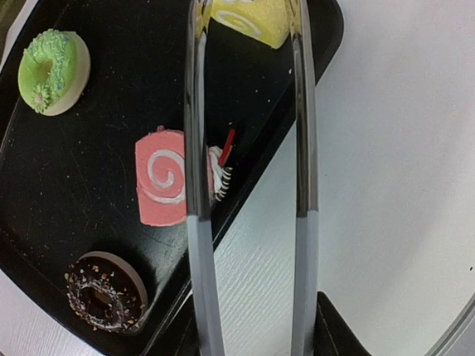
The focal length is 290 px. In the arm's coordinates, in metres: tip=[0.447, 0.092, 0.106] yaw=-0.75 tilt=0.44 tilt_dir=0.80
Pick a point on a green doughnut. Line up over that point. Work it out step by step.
Green doughnut: pixel (54, 70)
Where the gripper would land: (256, 232)
Gap right in the picture ≈ -0.146 m
Gap up in the picture ≈ 0.121 m
Picture right, in the arm's axes = (cos(yaw), sin(yaw)) = (cos(-0.75), sin(-0.75)) = (0.732, -0.682)
Picture up, in the arm's axes = (-sin(yaw), cos(yaw)) = (0.682, 0.732)
Move = gap right · picture right + gap up · picture up = -0.146 · (0.732, -0.682) + 0.121 · (0.682, 0.732) = (-0.024, 0.188) m
Target = tip + move = (0.447, 0.092) + (-0.024, 0.188) = (0.423, 0.280) m
Length of the move = √((-0.024)² + 0.188²) = 0.190 m
Lined up already (within 0.02 m)? 0.190 ≥ 0.02, so no
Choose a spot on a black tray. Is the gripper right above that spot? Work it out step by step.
Black tray: pixel (69, 180)
Where the gripper would land: (256, 232)
Gap right in the picture ≈ -0.154 m
Gap up in the picture ≈ 0.038 m
Picture right, in the arm's axes = (cos(yaw), sin(yaw)) = (cos(-0.75), sin(-0.75)) = (0.732, -0.682)
Picture up, in the arm's axes = (-sin(yaw), cos(yaw)) = (0.682, 0.732)
Move = gap right · picture right + gap up · picture up = -0.154 · (0.732, -0.682) + 0.038 · (0.682, 0.732) = (-0.087, 0.133) m
Target = tip + move = (0.447, 0.092) + (-0.087, 0.133) = (0.360, 0.225) m
Length of the move = √((-0.087)² + 0.133²) = 0.159 m
Lined up (within 0.02 m)? 0.159 ≥ 0.02, so no
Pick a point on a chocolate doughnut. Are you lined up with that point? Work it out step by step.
Chocolate doughnut: pixel (108, 295)
Where the gripper would land: (256, 232)
Gap right in the picture ≈ -0.110 m
Gap up in the picture ≈ -0.044 m
Picture right, in the arm's axes = (cos(yaw), sin(yaw)) = (cos(-0.75), sin(-0.75)) = (0.732, -0.682)
Picture up, in the arm's axes = (-sin(yaw), cos(yaw)) = (0.682, 0.732)
Move = gap right · picture right + gap up · picture up = -0.110 · (0.732, -0.682) + (-0.044) · (0.682, 0.732) = (-0.111, 0.043) m
Target = tip + move = (0.447, 0.092) + (-0.111, 0.043) = (0.336, 0.135) m
Length of the move = √((-0.111)² + 0.043²) = 0.119 m
Lined up (within 0.02 m)? 0.119 ≥ 0.02, so no
